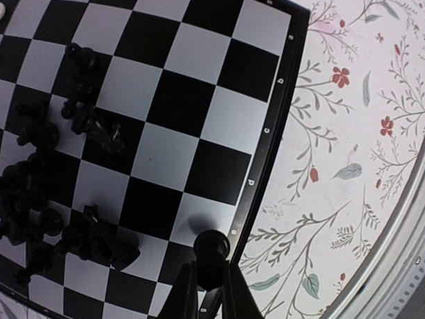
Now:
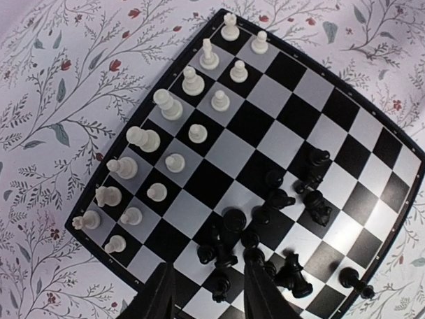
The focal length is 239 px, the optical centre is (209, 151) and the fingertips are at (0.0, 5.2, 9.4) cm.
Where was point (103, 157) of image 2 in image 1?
out of view
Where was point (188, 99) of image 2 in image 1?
out of view
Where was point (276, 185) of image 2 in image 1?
[40, 117]
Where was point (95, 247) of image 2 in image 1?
out of view
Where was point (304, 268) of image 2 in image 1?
[120, 225]
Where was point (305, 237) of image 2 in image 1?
[103, 178]
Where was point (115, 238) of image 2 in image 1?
out of view
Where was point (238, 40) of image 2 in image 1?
out of view
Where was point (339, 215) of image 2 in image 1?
[145, 131]
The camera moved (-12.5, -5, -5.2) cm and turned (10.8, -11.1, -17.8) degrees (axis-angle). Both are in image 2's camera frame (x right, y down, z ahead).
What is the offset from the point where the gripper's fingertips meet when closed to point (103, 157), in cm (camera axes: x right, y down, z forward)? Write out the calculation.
Match in image 1: out of view, so can't triangulate
Estimated depth ≈ 21.0 cm
Right of the camera ≈ -10.0 cm
Down from the camera ≈ 0.5 cm
Offset = (right, down, depth) - fingertips = (-10.0, 0.5, 21.0) - (0.0, 5.2, 9.4) = (-10.0, -4.7, 11.6) cm
Between the fingers? no
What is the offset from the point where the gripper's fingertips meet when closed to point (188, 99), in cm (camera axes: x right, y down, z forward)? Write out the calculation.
Match in image 1: out of view, so can't triangulate
Estimated depth ≈ 20.9 cm
Right of the camera ≈ -1.9 cm
Down from the camera ≈ -4.7 cm
Offset = (right, down, depth) - fingertips = (-1.9, -4.7, 20.9) - (0.0, 5.2, 9.4) = (-1.9, -9.9, 11.5) cm
Between the fingers? no
